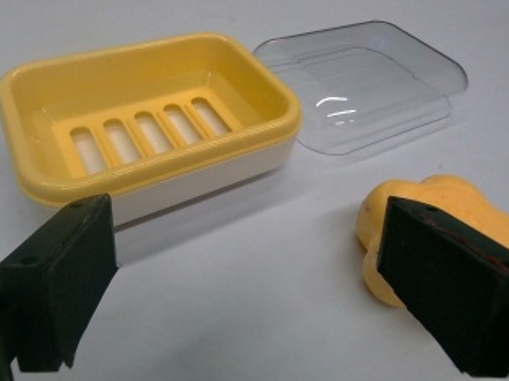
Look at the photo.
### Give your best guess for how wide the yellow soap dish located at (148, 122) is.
12.6 cm

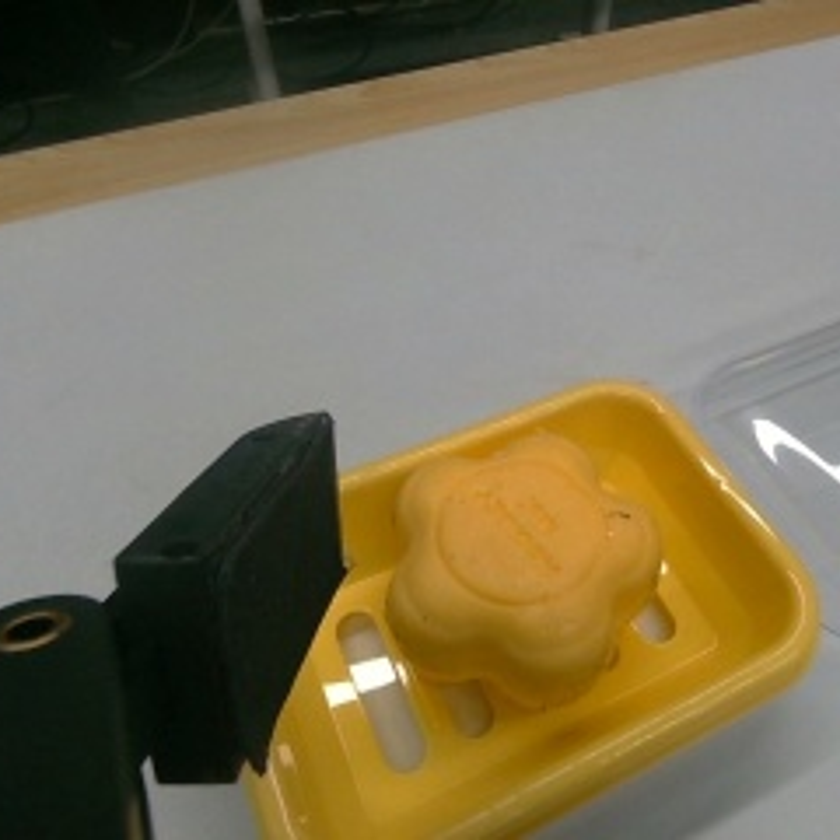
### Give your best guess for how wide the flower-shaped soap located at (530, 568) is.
5.6 cm

